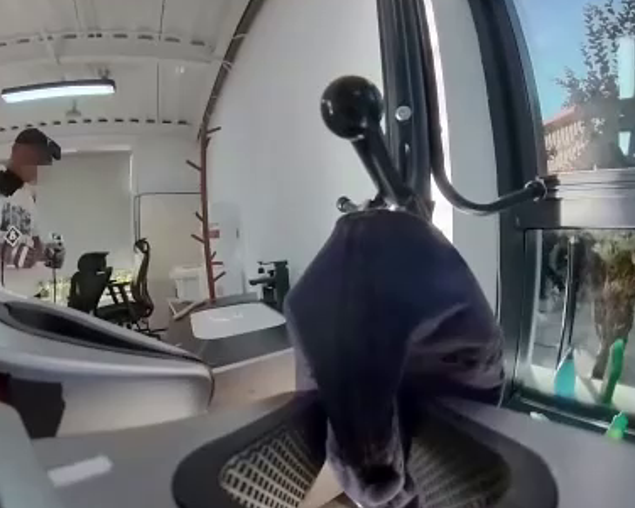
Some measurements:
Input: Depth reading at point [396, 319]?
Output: 0.091 metres
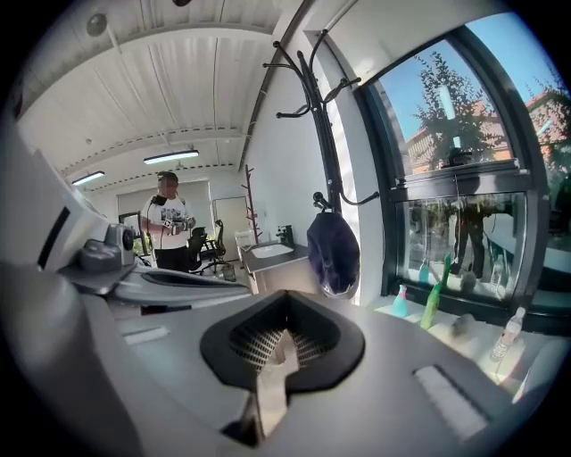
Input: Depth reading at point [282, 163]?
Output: 1.203 metres
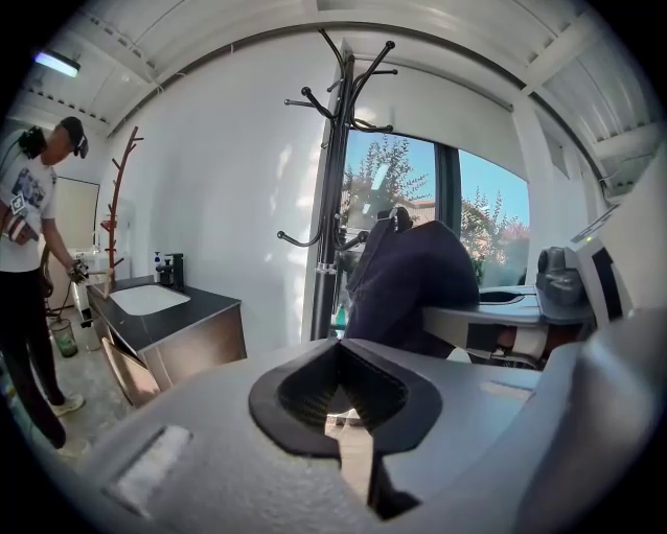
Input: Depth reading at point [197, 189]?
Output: 0.613 metres
